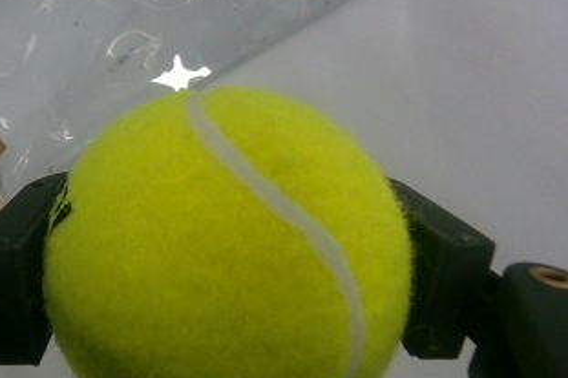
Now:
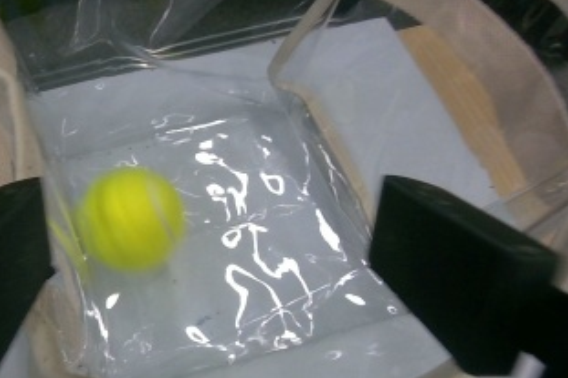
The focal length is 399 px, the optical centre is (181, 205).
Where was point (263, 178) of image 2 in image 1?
out of view
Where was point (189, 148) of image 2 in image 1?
out of view
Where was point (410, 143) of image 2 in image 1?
out of view
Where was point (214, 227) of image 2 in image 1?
out of view
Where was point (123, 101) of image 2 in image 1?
out of view
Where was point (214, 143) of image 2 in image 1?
out of view
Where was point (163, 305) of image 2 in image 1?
[66, 62]
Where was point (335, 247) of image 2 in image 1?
out of view
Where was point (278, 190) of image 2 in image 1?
out of view
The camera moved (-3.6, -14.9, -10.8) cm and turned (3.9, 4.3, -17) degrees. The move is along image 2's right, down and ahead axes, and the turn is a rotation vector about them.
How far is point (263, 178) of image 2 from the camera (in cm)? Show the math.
Match in image 1: out of view, so can't triangulate
Depth ≈ 34.1 cm
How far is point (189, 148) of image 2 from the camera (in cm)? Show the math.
Match in image 1: out of view, so can't triangulate
Depth ≈ 35.4 cm
